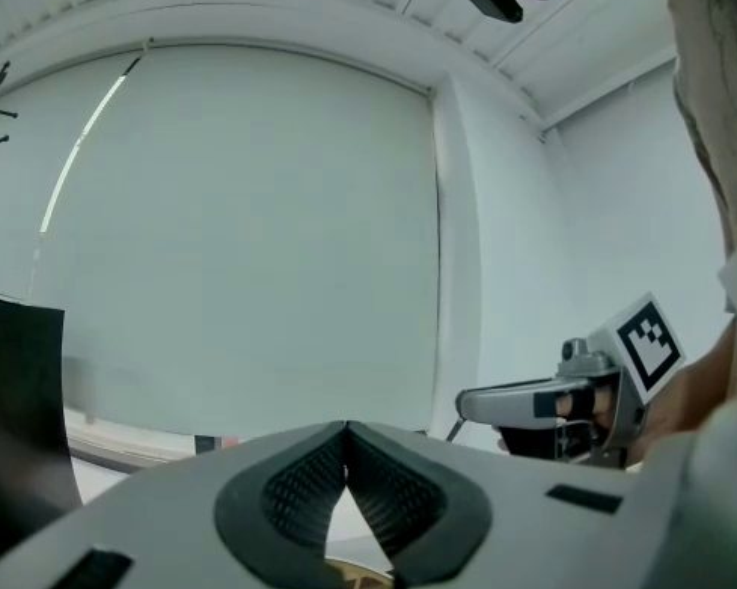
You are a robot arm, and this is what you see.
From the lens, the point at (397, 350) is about 88.6 centimeters away.
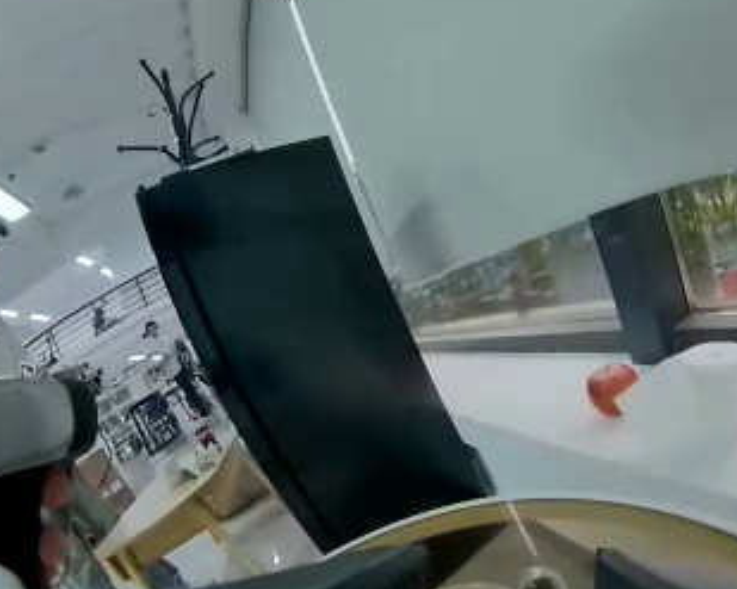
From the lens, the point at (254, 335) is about 71.9 centimeters away.
